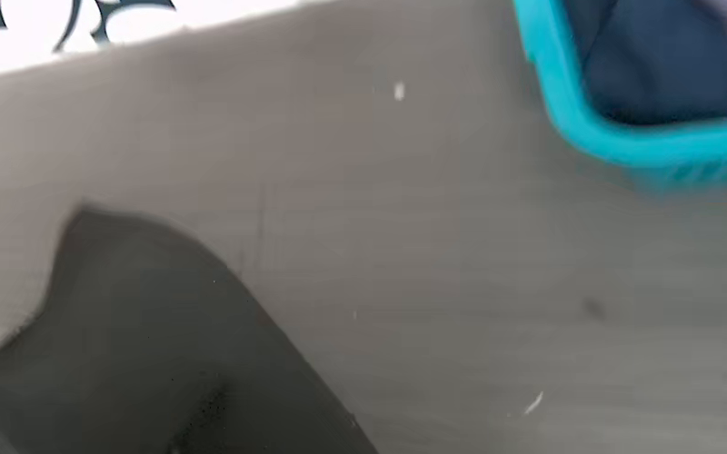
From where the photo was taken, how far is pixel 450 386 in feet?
1.353

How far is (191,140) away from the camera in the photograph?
0.529 meters

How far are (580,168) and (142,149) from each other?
1.092 ft

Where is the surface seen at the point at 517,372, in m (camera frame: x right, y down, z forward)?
(0.075, 0.072, 0.409)

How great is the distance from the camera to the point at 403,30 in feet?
1.702

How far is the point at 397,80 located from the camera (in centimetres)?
50.2

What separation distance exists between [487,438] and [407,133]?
190mm

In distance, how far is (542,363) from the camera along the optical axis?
1.339 ft

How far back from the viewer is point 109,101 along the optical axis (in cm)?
57.4

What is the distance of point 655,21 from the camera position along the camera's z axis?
0.385 metres

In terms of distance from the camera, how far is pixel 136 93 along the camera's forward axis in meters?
0.567

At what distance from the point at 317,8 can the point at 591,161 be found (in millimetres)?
242

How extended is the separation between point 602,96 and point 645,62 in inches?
1.04

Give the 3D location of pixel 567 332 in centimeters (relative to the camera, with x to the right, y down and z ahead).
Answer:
(10.1, 5.0, 41.2)

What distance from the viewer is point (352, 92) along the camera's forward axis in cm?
50.7

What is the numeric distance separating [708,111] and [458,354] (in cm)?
17.2

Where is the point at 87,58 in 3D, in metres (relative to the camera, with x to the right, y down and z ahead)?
(-0.292, -0.169, 0.607)
